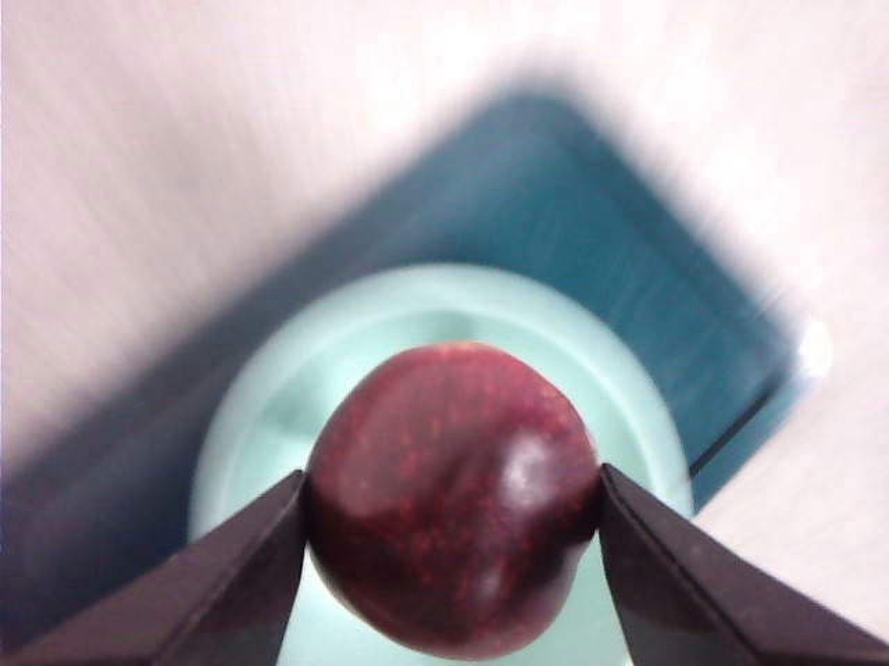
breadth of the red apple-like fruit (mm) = 49
